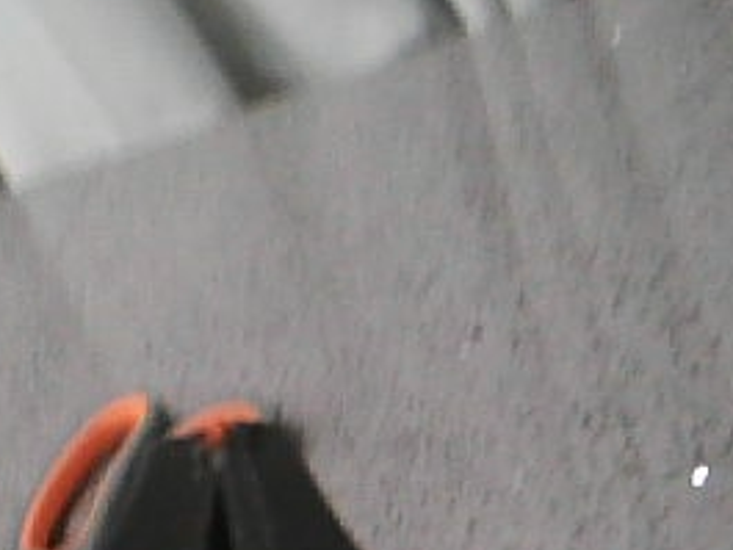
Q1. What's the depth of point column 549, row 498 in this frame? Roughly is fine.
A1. 33 cm

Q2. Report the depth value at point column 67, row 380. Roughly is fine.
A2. 47 cm

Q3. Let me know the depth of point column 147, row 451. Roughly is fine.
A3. 39 cm

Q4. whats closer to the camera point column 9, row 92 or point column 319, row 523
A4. point column 319, row 523

